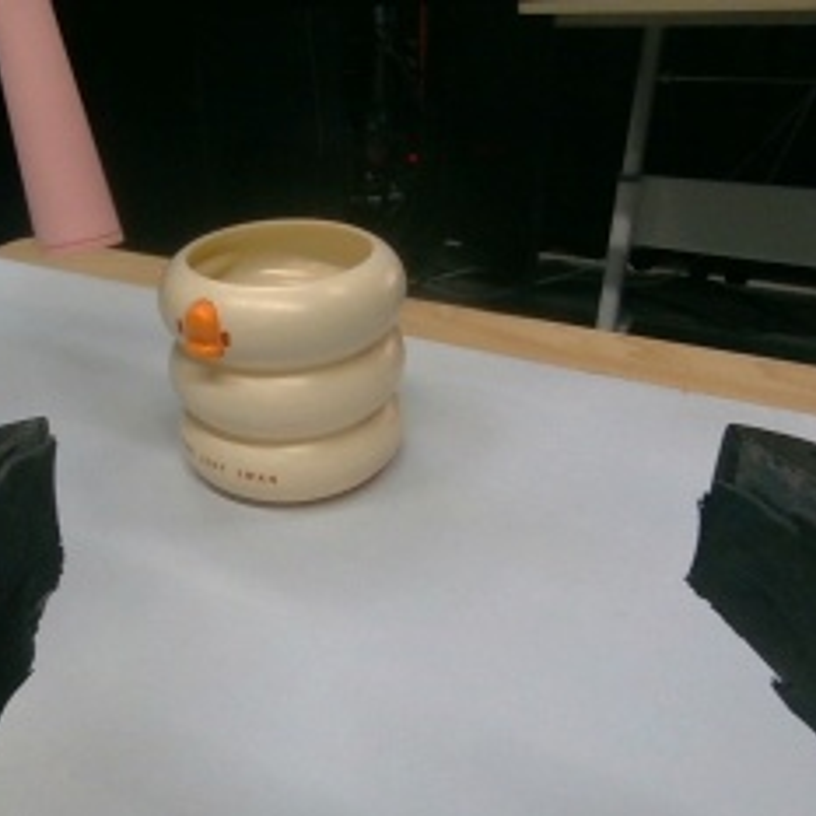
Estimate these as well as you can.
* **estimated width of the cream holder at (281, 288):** 9.6cm
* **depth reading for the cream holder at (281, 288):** 28.3cm
